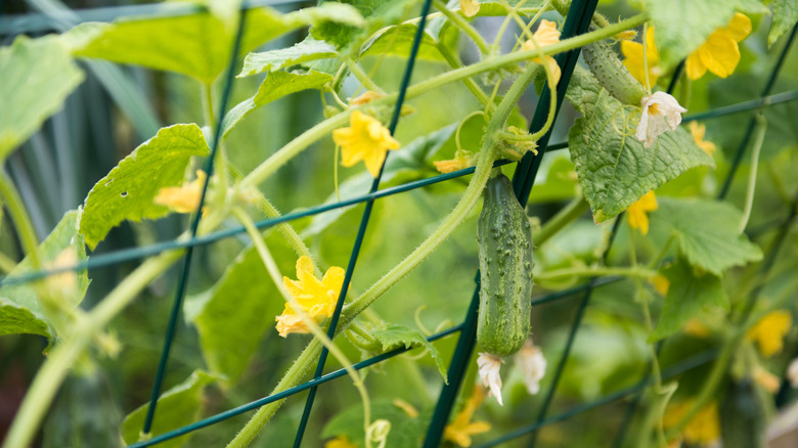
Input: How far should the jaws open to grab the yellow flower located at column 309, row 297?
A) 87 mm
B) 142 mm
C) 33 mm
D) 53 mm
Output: C)
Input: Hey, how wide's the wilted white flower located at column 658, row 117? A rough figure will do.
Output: 24 mm
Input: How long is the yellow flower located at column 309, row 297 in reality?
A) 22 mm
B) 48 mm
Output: B)
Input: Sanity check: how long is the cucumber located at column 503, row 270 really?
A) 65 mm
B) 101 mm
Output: B)
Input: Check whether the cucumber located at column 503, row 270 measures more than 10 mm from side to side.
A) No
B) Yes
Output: B)
